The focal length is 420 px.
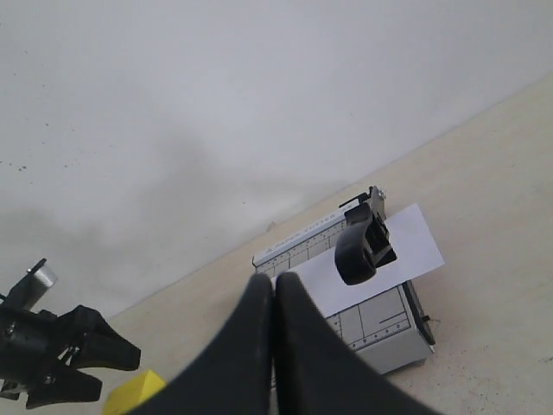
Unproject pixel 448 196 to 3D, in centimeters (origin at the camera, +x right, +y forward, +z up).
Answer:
(20.5, 50.5, -0.9)

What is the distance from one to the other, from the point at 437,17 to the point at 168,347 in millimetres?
580

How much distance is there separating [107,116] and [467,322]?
0.545 metres

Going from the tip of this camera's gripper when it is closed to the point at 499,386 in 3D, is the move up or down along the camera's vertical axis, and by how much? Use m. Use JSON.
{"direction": "down", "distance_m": 0.105}

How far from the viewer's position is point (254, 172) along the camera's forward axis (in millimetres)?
672

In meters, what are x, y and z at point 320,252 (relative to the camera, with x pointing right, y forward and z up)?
(0.053, 0.502, -0.075)

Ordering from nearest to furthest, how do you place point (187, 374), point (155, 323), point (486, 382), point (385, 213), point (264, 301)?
point (187, 374) < point (264, 301) < point (486, 382) < point (385, 213) < point (155, 323)

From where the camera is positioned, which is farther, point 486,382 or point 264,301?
point 486,382

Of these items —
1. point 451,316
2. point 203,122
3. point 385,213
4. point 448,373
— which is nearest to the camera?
point 448,373

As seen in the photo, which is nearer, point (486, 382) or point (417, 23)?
point (486, 382)

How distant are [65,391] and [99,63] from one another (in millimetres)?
427

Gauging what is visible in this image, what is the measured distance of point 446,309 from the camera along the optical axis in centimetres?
37.8

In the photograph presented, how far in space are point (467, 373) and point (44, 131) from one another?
640mm

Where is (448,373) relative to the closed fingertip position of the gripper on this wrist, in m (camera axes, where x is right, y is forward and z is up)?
(0.133, 0.209, -0.110)

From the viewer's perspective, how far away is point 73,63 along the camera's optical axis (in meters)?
0.607

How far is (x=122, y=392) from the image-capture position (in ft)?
1.531

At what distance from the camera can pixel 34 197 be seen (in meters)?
0.709

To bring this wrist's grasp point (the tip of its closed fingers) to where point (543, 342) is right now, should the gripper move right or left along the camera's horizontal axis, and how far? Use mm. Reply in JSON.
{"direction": "right", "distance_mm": 191}

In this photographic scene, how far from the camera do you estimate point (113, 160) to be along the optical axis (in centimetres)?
67.2

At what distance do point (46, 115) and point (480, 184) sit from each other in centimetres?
60.7

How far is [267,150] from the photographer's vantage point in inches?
25.72

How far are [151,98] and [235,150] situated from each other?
14.3 cm

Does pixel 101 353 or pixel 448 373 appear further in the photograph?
pixel 101 353

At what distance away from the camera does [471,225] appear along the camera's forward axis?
44.4 cm

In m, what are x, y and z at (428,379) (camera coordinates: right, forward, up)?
(0.119, 0.335, -0.148)

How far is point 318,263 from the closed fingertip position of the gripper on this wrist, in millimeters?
372

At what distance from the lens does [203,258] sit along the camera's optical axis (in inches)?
29.56
